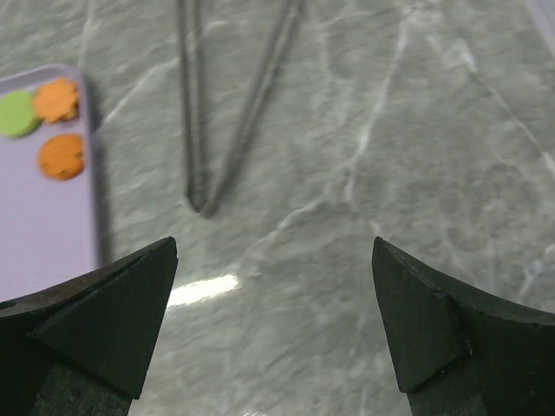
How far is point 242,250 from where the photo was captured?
0.250m

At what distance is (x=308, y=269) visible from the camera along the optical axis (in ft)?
0.789

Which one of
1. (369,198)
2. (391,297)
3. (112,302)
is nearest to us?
(112,302)

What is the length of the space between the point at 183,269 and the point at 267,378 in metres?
0.097

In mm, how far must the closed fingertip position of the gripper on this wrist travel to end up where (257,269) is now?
100

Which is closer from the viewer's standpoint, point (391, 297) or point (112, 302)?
point (112, 302)

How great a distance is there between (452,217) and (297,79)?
160 millimetres

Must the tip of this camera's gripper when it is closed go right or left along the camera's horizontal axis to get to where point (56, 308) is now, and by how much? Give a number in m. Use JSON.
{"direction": "left", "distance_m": 0.045}

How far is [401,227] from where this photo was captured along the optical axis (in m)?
0.240

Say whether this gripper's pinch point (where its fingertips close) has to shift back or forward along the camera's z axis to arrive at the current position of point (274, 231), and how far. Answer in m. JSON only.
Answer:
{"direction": "forward", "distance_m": 0.101}

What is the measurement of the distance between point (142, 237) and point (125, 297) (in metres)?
0.169

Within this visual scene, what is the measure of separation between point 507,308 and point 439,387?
26 mm

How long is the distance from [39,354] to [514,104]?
1.009 feet

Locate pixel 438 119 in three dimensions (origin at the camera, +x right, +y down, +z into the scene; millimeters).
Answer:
(117, -66, 257)

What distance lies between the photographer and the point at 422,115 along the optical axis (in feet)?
0.849

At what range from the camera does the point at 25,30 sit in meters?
0.333

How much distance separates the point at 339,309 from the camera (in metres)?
0.231

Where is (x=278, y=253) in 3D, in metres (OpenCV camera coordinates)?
(-0.004, 0.034, 0.246)

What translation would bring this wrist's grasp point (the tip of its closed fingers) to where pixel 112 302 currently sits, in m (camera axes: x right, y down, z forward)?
(-0.044, 0.009, -0.053)

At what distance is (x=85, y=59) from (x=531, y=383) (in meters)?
0.381

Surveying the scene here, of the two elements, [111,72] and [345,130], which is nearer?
[345,130]

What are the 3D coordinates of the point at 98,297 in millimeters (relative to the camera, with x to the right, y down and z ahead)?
(-49, 24, 89)

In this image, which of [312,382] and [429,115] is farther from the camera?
[429,115]

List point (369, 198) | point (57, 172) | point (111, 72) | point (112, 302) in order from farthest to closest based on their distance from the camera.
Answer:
point (111, 72) > point (57, 172) > point (369, 198) > point (112, 302)

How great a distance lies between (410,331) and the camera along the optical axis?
0.102 meters

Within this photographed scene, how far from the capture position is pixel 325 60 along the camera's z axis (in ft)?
0.923

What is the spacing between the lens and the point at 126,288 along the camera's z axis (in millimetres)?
105
